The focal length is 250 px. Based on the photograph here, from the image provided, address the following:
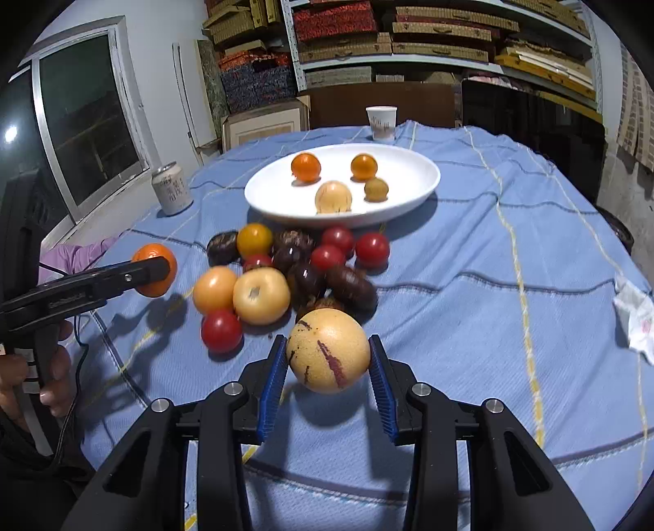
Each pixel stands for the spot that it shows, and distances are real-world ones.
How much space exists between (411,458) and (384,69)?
1594mm

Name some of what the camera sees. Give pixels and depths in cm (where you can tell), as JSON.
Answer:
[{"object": "plate", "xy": [413, 192]}, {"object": "melon", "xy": [328, 350], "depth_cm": 10.2}]

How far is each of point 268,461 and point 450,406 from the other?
0.336ft

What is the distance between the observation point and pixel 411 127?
0.581 metres

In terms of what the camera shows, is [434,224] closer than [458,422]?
No

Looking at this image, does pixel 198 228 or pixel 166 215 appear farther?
pixel 166 215

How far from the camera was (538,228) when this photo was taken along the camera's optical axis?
21.4 centimetres

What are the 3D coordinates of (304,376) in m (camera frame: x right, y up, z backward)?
(-0.011, -0.043, -0.105)

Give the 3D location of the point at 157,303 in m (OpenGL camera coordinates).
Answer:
(-0.181, -0.026, -0.220)

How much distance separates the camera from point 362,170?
31.9cm

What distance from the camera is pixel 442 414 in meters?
0.063

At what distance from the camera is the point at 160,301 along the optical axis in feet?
0.727

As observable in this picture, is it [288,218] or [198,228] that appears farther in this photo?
[198,228]

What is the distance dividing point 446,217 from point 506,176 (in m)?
0.190

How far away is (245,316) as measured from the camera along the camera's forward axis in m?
0.170

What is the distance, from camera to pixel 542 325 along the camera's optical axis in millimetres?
140

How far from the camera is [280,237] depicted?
23.3cm

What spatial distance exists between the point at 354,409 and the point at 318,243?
0.504 feet
